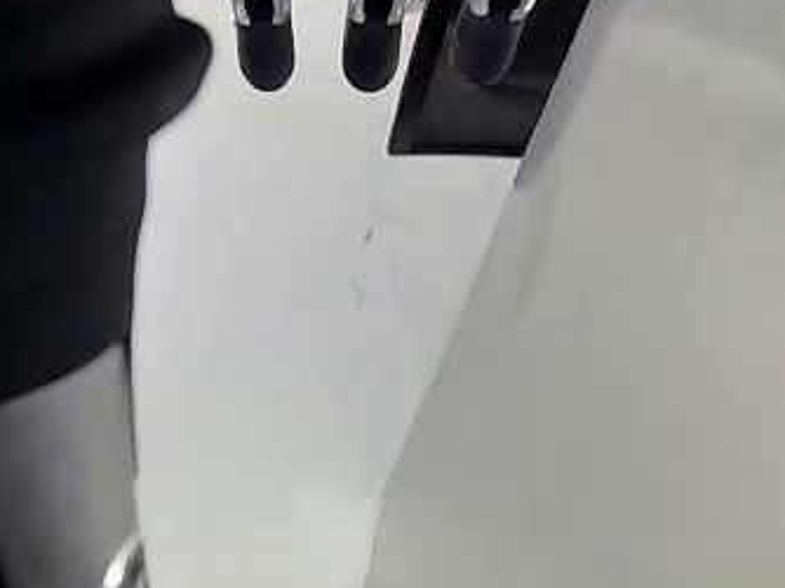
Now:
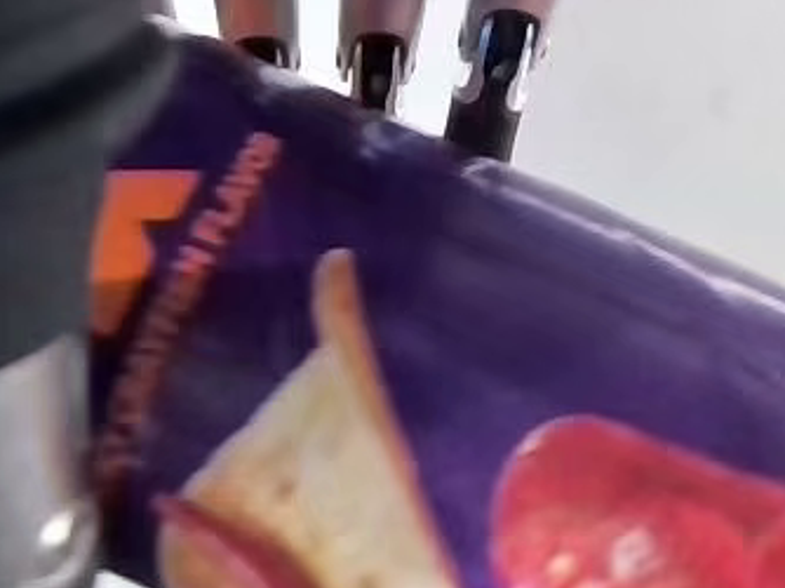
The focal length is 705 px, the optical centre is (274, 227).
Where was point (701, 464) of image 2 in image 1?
out of view
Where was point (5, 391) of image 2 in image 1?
on the gripper
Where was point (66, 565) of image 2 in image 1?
on the gripper
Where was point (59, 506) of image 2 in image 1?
on the gripper
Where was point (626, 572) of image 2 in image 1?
out of view
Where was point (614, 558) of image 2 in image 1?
out of view
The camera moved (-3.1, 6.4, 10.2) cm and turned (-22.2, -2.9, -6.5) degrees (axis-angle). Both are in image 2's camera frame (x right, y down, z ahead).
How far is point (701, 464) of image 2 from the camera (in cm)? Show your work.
In image 1: out of view, so can't triangulate
Estimated depth ≈ 8.0 cm
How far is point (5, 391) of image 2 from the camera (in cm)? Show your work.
In image 1: it moves with the camera, so can't triangulate
Estimated depth ≈ 6.5 cm
